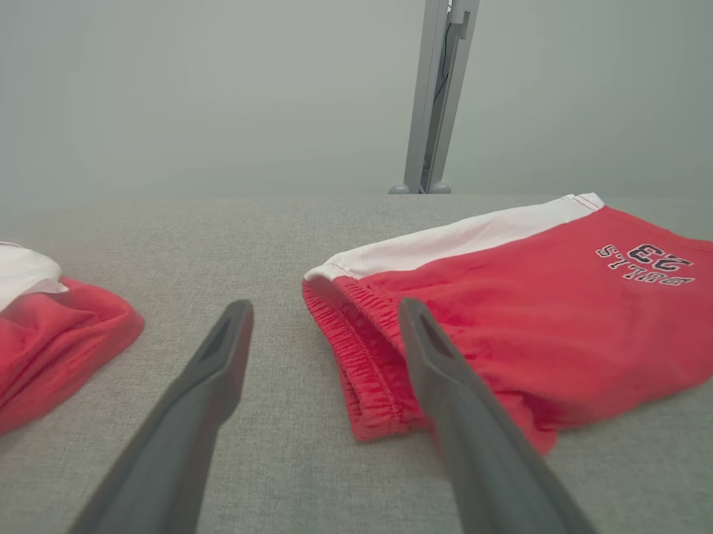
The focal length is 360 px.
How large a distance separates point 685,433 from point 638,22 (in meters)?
0.608

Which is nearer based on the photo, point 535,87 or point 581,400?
point 581,400

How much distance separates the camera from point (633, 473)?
166 mm

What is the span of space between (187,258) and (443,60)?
19.37 inches

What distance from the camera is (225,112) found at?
1.938 ft

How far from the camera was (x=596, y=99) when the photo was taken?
602 mm

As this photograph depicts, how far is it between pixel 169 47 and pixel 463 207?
1.612 ft

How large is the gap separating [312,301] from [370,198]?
21.9cm

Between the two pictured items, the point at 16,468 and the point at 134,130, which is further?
the point at 134,130

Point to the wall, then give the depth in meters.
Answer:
[154, 89], 0.564 meters

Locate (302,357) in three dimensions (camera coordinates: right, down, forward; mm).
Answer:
(-31, 53, 210)

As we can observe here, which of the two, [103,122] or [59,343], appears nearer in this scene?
[59,343]

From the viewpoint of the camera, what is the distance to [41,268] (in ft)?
0.739

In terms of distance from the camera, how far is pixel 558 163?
0.671 m

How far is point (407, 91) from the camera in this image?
586mm

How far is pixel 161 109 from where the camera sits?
583 mm

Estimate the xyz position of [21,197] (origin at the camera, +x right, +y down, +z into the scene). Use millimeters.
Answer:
(-666, -140, 672)

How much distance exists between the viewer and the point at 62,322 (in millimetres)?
186
